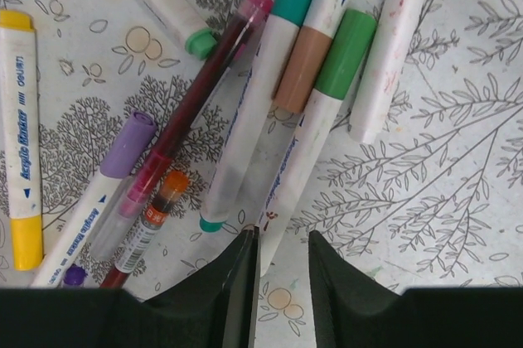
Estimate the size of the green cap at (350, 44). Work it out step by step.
Real size ≈ 3.1 cm
Opposite edges: (328, 95), (364, 13)
Size in the image = √((364 − 328)² + (95 − 13)²) = 90 px
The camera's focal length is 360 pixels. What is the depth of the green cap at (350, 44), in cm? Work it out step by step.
Depth = focal length × real size ÷ size in the image = 360 × 3.1 ÷ 90 = 12.4 cm
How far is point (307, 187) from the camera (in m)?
0.156
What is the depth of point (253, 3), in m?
0.132
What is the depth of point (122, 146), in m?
0.151
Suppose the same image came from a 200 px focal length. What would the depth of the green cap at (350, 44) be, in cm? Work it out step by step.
Depth = focal length × real size ÷ size in the image = 200 × 3.1 ÷ 90 = 6.9 cm
